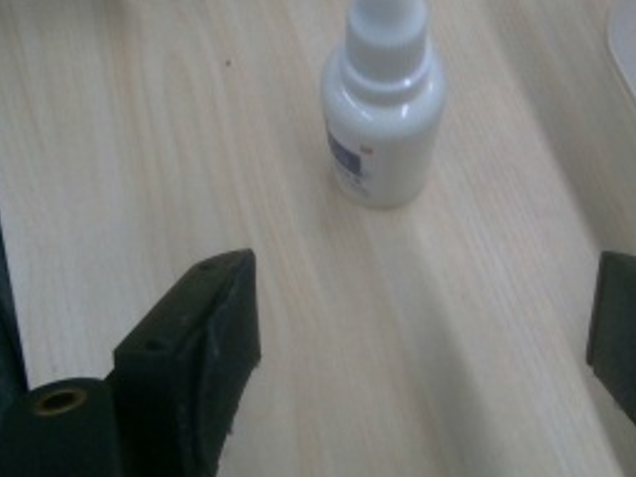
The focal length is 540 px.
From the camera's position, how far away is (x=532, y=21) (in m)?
0.187

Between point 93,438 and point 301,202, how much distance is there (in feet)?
0.396

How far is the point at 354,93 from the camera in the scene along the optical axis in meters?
0.128

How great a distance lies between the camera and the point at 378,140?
5.26 inches

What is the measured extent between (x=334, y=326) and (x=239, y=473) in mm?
49

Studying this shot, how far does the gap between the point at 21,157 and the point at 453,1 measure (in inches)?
6.22

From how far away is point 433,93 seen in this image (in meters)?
0.130

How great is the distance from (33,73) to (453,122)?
146 mm

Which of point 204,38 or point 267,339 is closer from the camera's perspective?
point 267,339

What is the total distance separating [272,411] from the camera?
0.160 m

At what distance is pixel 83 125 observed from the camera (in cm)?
19.1

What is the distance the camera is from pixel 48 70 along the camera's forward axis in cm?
19.8

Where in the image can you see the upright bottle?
(383,93)

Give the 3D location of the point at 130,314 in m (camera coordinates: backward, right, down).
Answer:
(-0.172, -0.057, 0.023)

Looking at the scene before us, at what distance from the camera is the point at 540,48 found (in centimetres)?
18.4

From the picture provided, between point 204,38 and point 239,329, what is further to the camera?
point 204,38

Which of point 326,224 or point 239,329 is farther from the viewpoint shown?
point 326,224

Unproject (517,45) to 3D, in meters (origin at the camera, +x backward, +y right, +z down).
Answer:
(-0.185, 0.071, -0.068)
